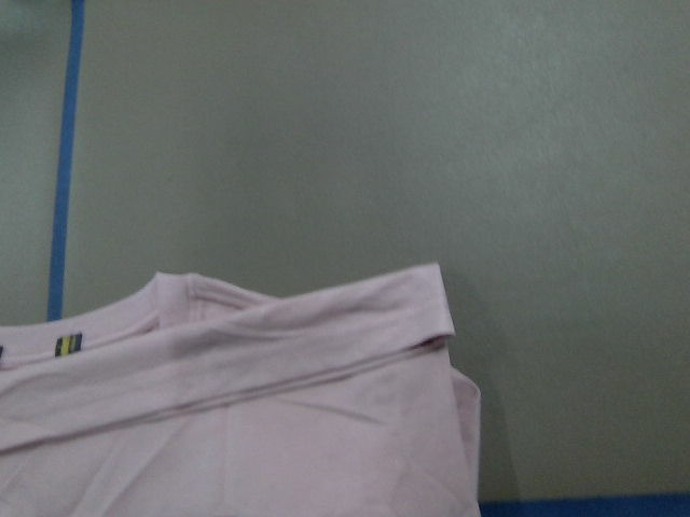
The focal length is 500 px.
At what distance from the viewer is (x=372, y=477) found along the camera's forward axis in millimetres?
222

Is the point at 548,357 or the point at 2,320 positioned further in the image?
the point at 2,320

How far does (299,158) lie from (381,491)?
0.172 meters

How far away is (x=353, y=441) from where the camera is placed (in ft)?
0.752

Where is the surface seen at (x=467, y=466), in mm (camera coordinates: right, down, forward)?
(53, 92, 217)

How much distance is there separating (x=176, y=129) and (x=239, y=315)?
123 mm

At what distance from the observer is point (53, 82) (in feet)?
1.091

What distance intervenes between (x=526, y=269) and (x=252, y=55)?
0.201 meters

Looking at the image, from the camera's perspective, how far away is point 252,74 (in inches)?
11.65

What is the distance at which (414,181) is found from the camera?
0.256 metres

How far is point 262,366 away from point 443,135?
0.151 metres

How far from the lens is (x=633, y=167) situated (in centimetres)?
23.3

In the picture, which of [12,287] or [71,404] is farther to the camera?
[12,287]

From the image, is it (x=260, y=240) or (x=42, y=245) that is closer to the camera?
(x=260, y=240)

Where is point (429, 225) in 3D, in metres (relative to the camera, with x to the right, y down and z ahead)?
(0.042, -0.016, 0.249)

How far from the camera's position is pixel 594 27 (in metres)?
0.255

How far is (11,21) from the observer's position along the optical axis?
358 mm

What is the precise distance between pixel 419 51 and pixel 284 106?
8.2 cm

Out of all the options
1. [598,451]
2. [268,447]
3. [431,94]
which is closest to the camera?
[598,451]

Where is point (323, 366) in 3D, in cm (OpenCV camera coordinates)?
(-1.1, 5.3, 24.1)

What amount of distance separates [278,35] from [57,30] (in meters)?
0.167

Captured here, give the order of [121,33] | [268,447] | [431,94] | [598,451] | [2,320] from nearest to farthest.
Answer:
[598,451] → [268,447] → [431,94] → [2,320] → [121,33]

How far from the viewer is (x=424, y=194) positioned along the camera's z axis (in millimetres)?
254
